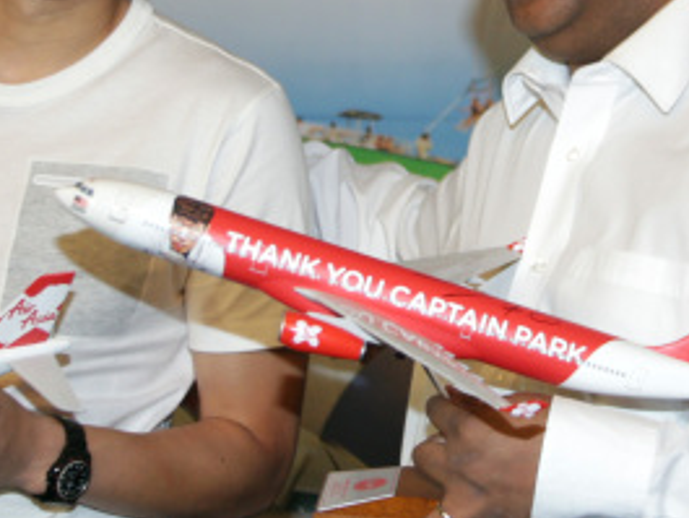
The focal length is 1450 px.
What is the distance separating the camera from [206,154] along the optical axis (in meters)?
2.36

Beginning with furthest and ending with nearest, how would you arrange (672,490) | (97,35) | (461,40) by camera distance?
(461,40) > (97,35) > (672,490)

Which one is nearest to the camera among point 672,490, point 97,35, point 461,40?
point 672,490

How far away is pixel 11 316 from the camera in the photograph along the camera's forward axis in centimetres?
223

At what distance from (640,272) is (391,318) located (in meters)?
0.40

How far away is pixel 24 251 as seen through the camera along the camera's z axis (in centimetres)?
227

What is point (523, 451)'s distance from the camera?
2125 mm

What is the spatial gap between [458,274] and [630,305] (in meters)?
0.30

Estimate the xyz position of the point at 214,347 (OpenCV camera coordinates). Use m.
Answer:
(-0.22, 0.15, 2.44)

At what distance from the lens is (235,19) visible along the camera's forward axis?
13.9 ft

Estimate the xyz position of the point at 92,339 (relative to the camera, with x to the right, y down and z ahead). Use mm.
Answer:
(-416, 133, 2375)

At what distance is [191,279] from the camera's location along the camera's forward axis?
2.49 m

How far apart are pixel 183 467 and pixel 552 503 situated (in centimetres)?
60

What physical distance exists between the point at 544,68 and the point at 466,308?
57 cm

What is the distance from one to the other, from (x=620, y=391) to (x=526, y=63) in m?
0.74

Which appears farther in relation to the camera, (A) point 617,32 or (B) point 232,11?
(B) point 232,11

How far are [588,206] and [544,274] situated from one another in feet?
0.44

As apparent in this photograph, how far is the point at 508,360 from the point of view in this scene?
7.56ft

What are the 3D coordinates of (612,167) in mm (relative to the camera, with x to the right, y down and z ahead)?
(433, -149, 2390)

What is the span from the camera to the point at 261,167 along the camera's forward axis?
94.8 inches

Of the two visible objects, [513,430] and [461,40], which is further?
[461,40]

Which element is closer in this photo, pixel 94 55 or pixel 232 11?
pixel 94 55

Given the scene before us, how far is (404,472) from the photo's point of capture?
7.99ft
